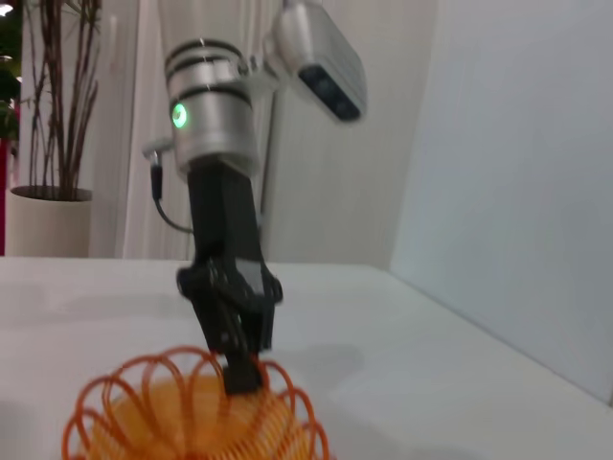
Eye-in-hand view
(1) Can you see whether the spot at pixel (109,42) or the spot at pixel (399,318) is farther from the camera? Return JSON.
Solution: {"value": "spot at pixel (109,42)"}
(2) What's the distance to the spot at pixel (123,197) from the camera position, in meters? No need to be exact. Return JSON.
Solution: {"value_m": 1.9}
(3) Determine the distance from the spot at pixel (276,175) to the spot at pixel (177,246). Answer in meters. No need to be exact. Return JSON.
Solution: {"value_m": 0.4}
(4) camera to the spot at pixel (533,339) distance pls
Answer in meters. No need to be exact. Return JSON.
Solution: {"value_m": 0.6}
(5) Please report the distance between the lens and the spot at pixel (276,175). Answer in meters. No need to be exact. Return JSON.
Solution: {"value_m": 1.9}
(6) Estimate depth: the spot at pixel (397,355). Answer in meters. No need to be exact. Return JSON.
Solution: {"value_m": 0.6}
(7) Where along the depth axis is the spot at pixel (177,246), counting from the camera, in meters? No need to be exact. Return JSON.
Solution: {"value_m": 1.9}
